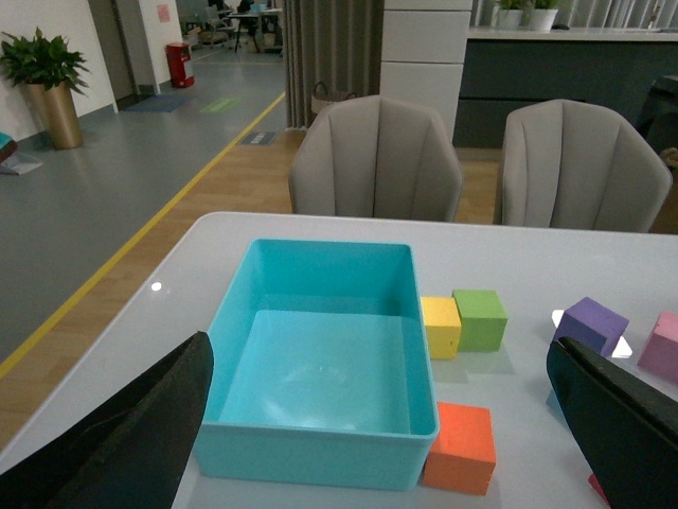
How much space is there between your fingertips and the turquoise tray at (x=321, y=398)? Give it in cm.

The turquoise tray sits 43.5cm from the gripper's fingertips.

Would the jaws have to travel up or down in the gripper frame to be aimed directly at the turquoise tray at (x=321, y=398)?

To aim directly at the turquoise tray at (x=321, y=398), the end effector must shift, in its own frame, down.

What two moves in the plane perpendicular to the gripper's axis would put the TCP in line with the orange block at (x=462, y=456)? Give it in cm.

Aligning the claw with the orange block at (x=462, y=456) in the end effector's frame takes 10.4cm to the right and 27.7cm down.

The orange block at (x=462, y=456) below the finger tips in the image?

Yes.

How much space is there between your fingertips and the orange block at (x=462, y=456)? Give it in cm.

The orange block at (x=462, y=456) sits 33.9cm from the gripper's fingertips.

